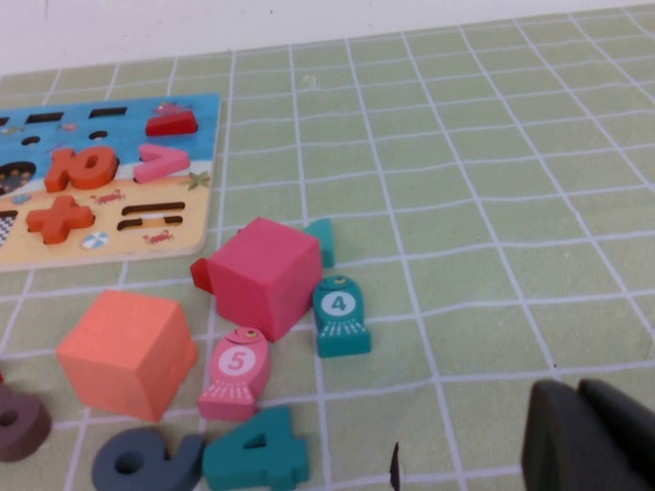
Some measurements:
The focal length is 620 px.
Q: How wide is the pink cube at (264, 273) from the gripper's point of view?
A: 5.3 cm
Q: I'm trying to figure out if the pink cube at (264, 273) or the board at (154, 219) is closer to the camera. Which?
A: The pink cube
